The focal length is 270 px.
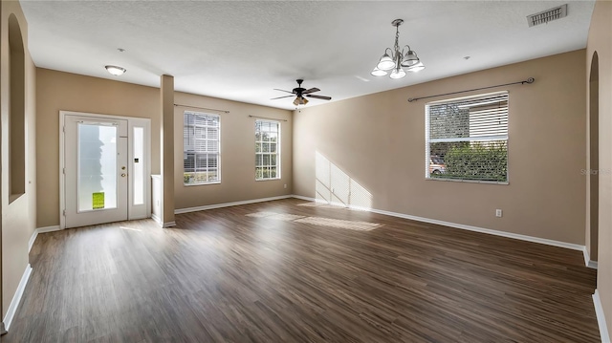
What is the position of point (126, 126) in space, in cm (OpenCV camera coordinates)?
(-352, -88, 535)

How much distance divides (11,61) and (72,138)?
244 centimetres

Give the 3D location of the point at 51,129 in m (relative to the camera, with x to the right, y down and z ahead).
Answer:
(-4.34, -0.72, 4.64)

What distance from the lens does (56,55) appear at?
4.00m

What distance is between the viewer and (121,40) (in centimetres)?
348

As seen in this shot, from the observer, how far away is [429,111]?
5379 mm

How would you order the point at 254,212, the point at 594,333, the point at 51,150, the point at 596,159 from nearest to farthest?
the point at 594,333
the point at 596,159
the point at 51,150
the point at 254,212

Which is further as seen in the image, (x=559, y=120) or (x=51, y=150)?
(x=51, y=150)

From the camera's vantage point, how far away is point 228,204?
7023 mm

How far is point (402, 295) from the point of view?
2535mm

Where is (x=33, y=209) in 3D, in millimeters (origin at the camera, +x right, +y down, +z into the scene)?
(-4336, 610, 4344)

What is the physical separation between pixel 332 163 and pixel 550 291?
204 inches

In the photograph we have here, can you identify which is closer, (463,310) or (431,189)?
(463,310)

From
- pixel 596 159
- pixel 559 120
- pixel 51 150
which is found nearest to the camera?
pixel 596 159

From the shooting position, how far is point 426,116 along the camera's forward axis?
5379mm

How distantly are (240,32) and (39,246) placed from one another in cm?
407

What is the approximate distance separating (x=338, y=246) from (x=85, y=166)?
476 cm

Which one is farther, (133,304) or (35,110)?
(35,110)

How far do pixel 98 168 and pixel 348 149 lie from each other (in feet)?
17.4

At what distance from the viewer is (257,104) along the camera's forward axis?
24.8 ft

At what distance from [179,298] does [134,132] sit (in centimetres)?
421

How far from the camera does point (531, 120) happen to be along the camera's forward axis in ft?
13.6

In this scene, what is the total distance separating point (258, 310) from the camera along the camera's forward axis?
230 cm
